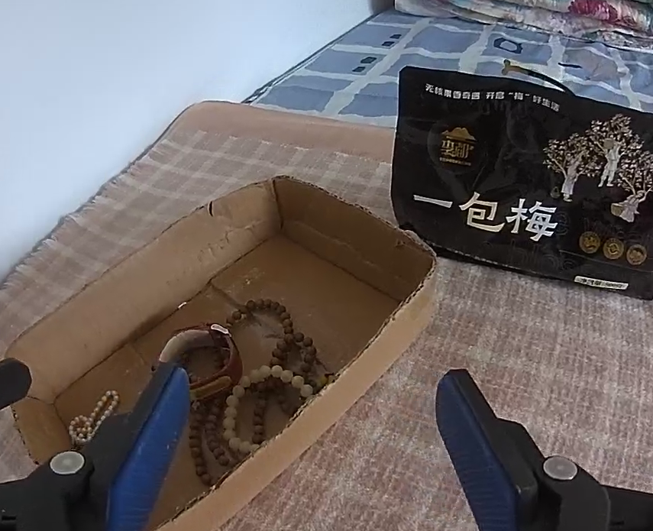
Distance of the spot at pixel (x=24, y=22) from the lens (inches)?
13.8 inches
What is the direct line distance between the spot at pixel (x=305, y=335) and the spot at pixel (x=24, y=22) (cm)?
40.5 centimetres
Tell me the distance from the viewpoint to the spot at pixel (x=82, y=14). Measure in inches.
16.0 inches
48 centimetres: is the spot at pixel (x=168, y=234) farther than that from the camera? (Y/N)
N
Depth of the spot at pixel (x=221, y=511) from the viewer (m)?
0.219 metres
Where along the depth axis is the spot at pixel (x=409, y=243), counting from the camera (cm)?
30.7 centimetres
